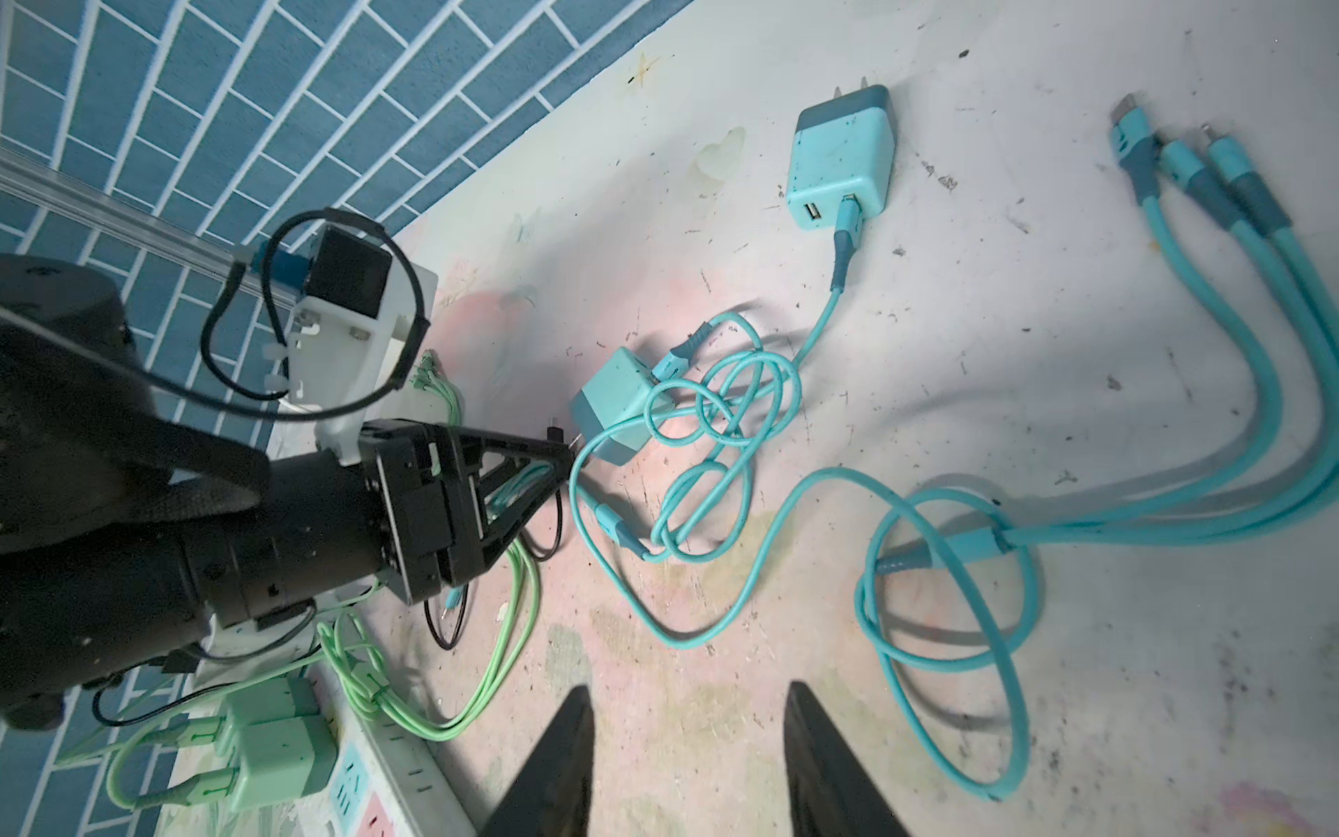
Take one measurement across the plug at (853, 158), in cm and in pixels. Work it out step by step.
Real span ≈ 4.4 cm
Edge pixels: (791, 150), (892, 163)
Span in pixels = √((892 − 791)² + (163 − 150)²) = 102 px
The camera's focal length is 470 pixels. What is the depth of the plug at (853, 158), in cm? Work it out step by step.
Distance from the camera = focal length × real span / span in pixels = 470 × 4.4 / 102 = 20.3 cm
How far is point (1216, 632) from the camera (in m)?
0.13
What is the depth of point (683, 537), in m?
0.23
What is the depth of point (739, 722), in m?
0.19
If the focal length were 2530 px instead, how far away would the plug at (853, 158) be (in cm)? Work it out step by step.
Distance from the camera = focal length × real span / span in pixels = 2530 × 4.4 / 102 = 109.1 cm
